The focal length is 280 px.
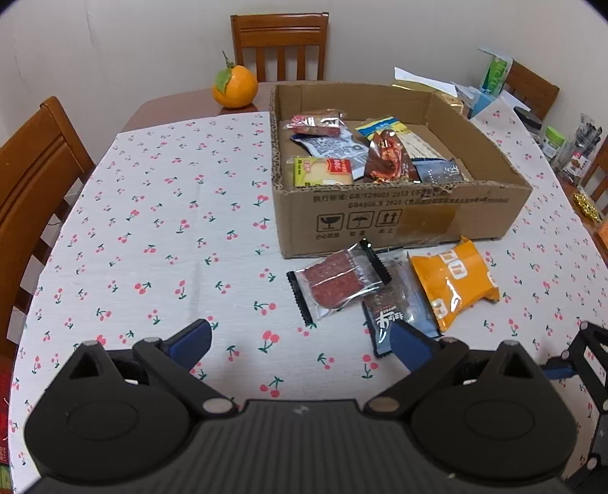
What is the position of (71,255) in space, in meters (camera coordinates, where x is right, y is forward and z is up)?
(-0.259, 0.241, -0.001)

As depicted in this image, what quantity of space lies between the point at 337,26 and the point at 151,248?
1.21m

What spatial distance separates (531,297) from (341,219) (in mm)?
223

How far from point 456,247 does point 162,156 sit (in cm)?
38.0

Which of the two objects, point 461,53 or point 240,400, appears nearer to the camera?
point 240,400

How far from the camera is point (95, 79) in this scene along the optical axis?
868mm

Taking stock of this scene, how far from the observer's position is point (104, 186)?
0.31 metres

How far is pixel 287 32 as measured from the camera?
86.2 centimetres

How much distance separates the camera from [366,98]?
367 mm

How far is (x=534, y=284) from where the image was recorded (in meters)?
0.23

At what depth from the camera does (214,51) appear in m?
0.94

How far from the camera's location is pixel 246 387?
0.589 feet

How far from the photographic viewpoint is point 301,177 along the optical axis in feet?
0.85

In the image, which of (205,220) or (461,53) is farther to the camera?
(461,53)

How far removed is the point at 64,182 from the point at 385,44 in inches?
51.46

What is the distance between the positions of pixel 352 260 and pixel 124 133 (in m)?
0.46

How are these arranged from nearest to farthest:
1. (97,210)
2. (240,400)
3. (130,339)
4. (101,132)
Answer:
(240,400), (130,339), (97,210), (101,132)

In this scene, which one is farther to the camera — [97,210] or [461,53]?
[461,53]

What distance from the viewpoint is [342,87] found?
1.152ft

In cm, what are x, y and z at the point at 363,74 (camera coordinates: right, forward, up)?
(29.3, 109.8, 84.2)

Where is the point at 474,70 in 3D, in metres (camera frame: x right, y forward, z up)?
(0.922, 1.045, 0.981)

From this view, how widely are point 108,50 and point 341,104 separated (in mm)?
1223

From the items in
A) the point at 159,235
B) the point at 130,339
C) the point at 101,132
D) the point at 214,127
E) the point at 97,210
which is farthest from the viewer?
the point at 101,132
